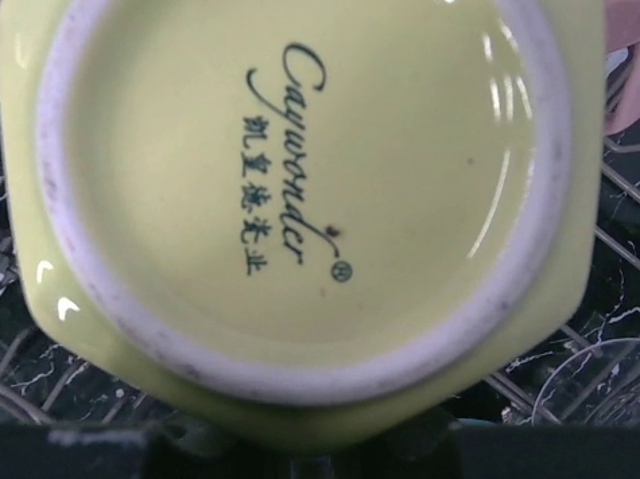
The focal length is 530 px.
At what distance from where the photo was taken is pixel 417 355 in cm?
7.0

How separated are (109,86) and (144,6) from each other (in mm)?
11

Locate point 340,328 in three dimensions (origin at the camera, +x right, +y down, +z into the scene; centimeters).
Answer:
(0.3, 1.2, 7.1)

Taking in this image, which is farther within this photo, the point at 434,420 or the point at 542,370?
the point at 542,370

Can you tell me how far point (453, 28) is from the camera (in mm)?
71

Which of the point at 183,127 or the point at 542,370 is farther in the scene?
the point at 542,370

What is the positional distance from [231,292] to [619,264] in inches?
10.85

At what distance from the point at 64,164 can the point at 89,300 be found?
18 mm

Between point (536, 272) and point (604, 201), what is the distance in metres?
0.242

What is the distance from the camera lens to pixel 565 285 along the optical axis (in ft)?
0.258

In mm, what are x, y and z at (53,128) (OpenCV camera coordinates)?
(-35, -14, 69)

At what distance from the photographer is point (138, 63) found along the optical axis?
71 mm

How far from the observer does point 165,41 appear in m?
0.071

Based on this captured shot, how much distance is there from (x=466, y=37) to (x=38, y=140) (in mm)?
58

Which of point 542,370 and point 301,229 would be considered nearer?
point 301,229

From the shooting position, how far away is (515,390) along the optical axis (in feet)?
0.898

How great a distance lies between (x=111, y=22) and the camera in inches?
2.73

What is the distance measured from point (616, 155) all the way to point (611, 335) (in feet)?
0.322

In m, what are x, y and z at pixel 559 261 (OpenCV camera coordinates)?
(0.035, 0.003, 0.078)

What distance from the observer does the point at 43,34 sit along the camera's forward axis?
0.072 metres

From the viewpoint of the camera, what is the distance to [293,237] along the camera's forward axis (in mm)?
72
